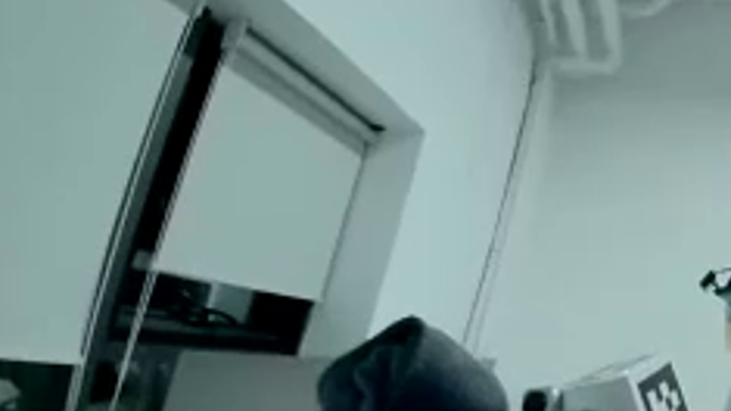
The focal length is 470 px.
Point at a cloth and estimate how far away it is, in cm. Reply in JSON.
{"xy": [409, 381], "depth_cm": 20.8}
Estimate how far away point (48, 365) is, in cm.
90.7
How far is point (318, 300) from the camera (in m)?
1.538
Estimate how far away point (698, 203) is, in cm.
193.6
